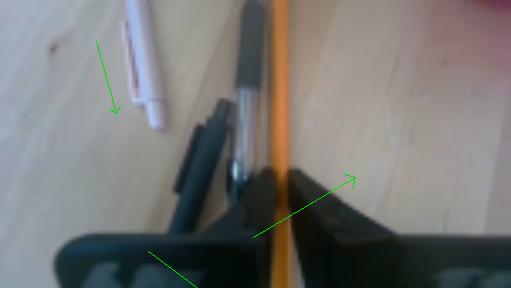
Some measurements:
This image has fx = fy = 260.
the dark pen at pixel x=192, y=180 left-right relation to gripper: Left.
